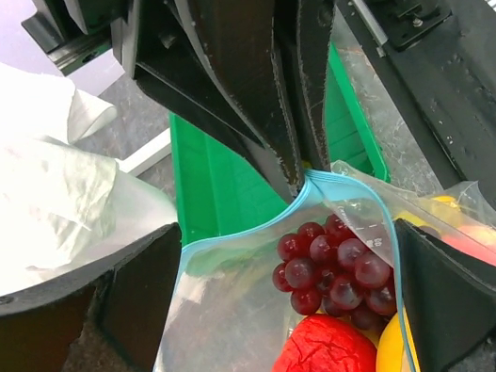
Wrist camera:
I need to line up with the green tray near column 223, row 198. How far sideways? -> Just about 8.7 centimetres to the left.
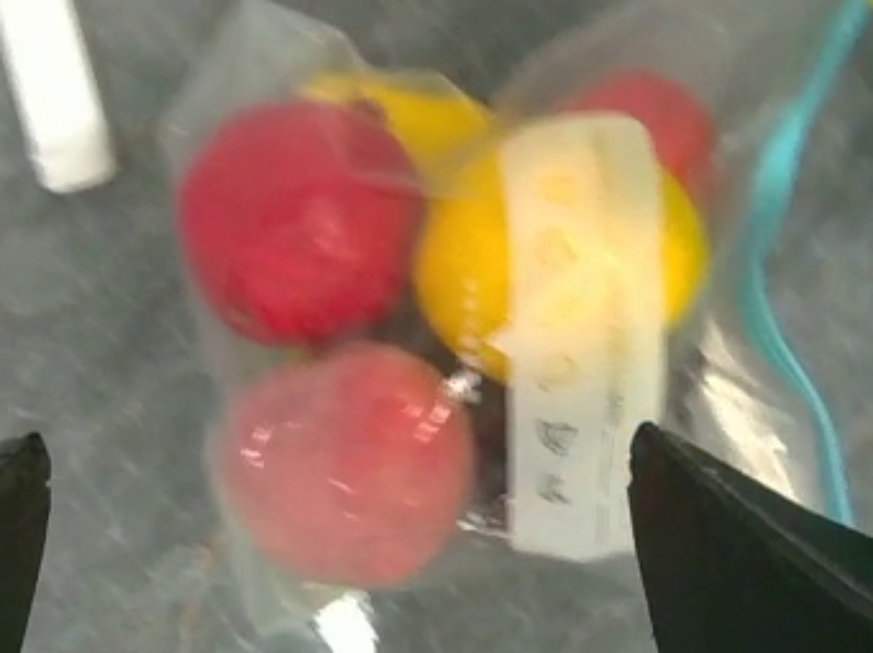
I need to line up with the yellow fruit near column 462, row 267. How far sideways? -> Just about 3.2 centimetres to the right.
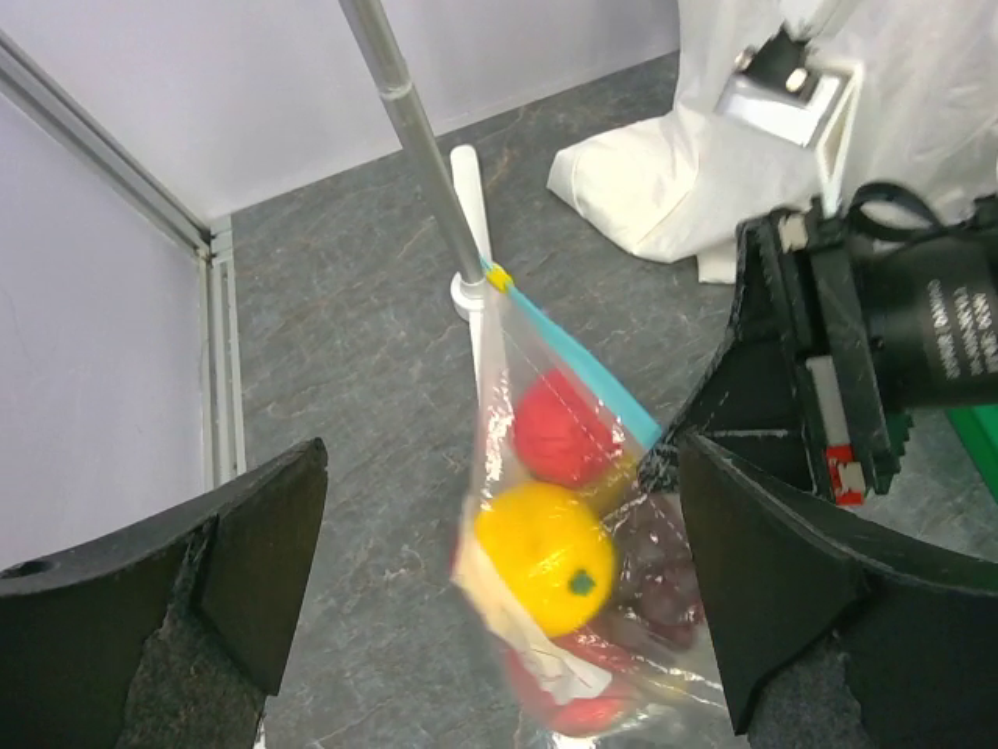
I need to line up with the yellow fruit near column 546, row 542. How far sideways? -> Just about 1.9 centimetres to the right.
